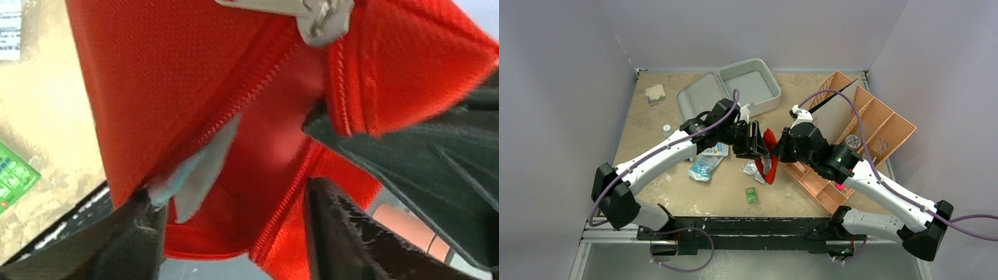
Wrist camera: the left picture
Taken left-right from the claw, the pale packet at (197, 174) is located 0.5 in to the left.
